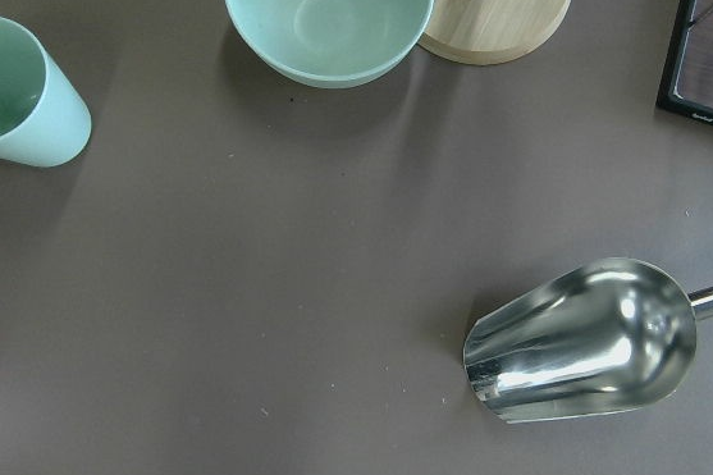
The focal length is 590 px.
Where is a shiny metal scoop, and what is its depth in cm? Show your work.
Position in the image: (598, 341)
Edges: (635, 260), (651, 402)
Apparent span = √((651 − 635)² + (402 − 260)²) = 143 px
True span ≈ 9.2 cm
Distance from the camera = focal length × true span ÷ apparent span = 590 × 9.2 ÷ 143 = 38.0 cm
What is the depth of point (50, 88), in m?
0.330
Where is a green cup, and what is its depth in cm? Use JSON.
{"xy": [44, 115], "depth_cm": 33.1}
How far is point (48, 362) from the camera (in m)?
0.381
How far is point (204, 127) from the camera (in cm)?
41.4
